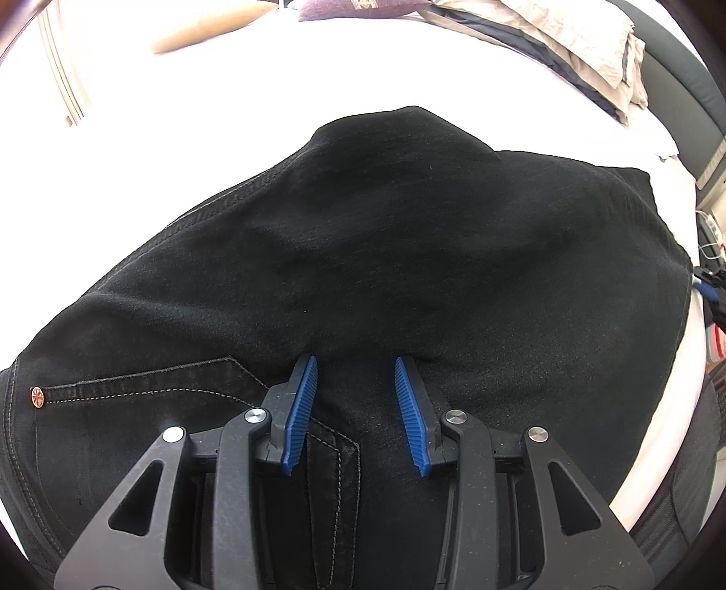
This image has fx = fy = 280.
Operator: Next: point [372, 460] or point [581, 218], which is closer to the camera?
Robot: point [372, 460]
Operator: how far point [566, 203] from point [376, 271]
(in m) Leave out the unit.
Robot: 0.136
Operator: How far away does point [495, 332] sit from the point where this was shot in m? Leave out the unit.
Robot: 0.121
Operator: Taking 0.074 m as the threshold, is point [376, 271] beyond it from the camera? Yes or no?
Robot: Yes
Operator: Camera distance of point [566, 203] in m? Leave out the unit.
Robot: 0.136
Operator: Guess how far point [345, 259] is from the lens. (in m) Leave out the unit.
Robot: 0.121
